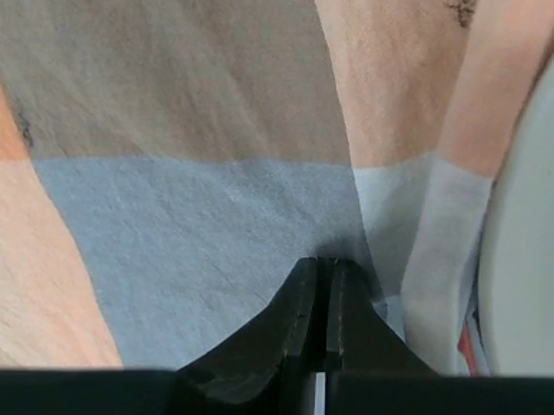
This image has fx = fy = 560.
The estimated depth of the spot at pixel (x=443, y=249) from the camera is 12 cm.
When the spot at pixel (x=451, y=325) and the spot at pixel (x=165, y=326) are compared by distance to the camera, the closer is the spot at pixel (x=451, y=325).
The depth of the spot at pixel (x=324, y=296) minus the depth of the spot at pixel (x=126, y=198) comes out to -4 cm.
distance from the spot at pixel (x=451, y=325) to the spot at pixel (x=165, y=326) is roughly 9 cm
